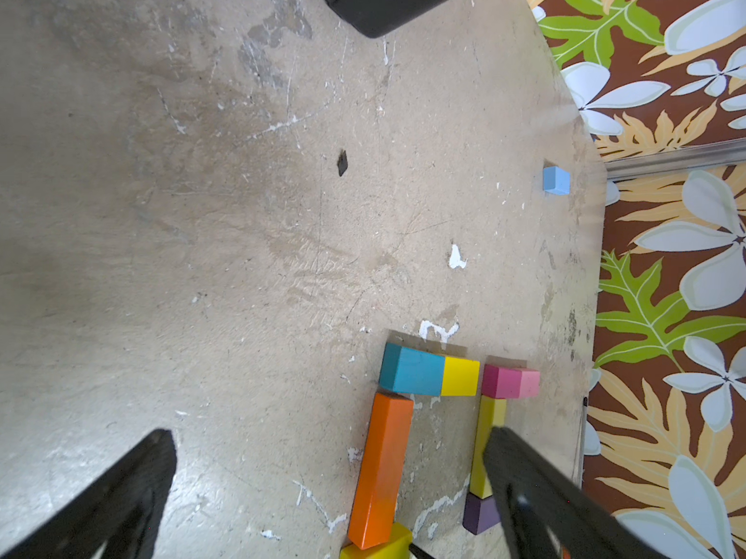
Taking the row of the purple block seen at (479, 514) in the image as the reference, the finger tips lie above it.
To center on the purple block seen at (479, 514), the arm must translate right.
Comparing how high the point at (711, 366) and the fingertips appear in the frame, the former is higher.
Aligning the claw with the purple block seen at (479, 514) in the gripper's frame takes 13.8 centimetres right and 25.2 centimetres down.
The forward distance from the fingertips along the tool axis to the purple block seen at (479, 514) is 11.3 centimetres.
